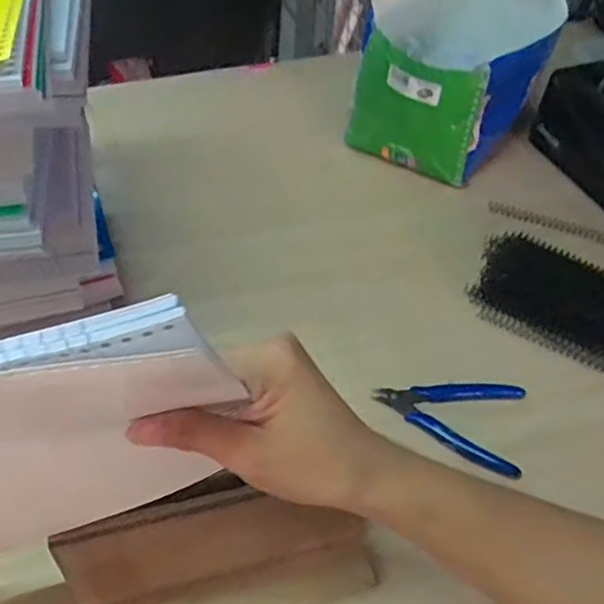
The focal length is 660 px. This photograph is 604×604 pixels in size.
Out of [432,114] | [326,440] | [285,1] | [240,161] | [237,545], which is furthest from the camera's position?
[285,1]

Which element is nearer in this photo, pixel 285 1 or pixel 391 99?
pixel 391 99

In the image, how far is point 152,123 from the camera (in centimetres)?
84.7

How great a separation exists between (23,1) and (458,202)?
531 mm

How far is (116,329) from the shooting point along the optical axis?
0.183m

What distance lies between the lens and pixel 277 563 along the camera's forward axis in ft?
1.464

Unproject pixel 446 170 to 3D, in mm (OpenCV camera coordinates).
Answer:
(165, -150, 784)

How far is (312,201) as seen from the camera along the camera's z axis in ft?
2.516

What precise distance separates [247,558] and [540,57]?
0.615 metres

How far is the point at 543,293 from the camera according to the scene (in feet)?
2.130

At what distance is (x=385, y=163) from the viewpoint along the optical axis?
0.788 metres

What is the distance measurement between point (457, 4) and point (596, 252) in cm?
38.4

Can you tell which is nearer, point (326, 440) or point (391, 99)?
point (326, 440)

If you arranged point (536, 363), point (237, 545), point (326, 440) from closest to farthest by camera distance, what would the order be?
point (326, 440) → point (237, 545) → point (536, 363)

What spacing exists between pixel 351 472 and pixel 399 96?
0.548m

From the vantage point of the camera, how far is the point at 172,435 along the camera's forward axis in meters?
0.287

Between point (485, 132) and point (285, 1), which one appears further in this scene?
point (285, 1)

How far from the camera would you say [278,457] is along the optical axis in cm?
28.4

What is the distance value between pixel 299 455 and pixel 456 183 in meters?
0.571

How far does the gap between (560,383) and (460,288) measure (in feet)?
0.421

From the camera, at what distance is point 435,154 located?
0.773 meters

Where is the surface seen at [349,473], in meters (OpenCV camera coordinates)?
(0.021, 0.075, 0.287)

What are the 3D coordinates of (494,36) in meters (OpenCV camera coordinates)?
(0.241, -0.332, 0.871)
